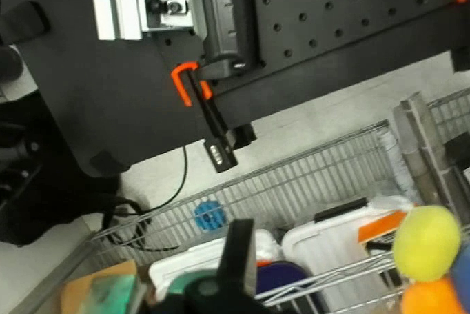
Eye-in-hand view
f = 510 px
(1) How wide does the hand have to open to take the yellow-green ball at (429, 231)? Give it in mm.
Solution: Approx. 64 mm
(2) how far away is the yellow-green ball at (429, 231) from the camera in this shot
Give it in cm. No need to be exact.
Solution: Approx. 52 cm
